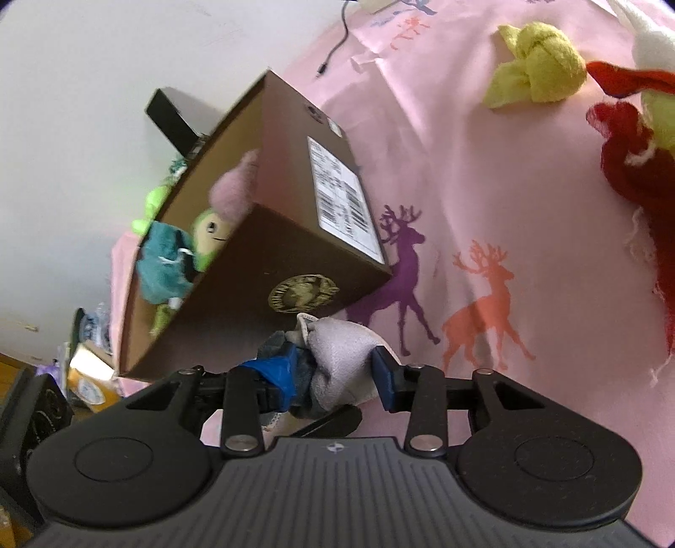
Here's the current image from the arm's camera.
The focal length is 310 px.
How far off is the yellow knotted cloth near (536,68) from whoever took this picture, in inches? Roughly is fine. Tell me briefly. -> Along the camera's viewing axis, the yellow knotted cloth near (536,68) is 5 in out.
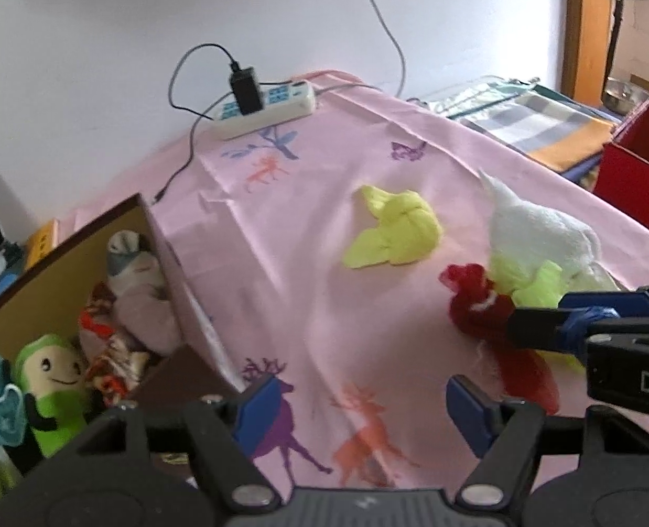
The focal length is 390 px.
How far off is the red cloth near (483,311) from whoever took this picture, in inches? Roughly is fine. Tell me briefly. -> Along the camera's viewing axis, the red cloth near (483,311) is 10 in out.
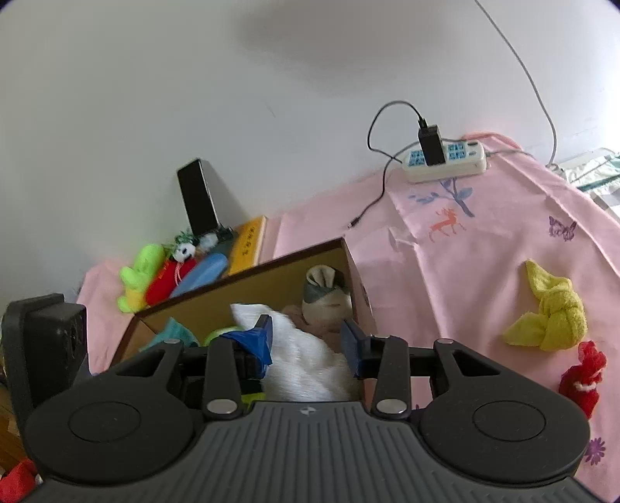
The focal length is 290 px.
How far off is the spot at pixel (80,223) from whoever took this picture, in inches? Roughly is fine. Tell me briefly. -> Along the camera's viewing axis, the spot at pixel (80,223) is 25 in out.
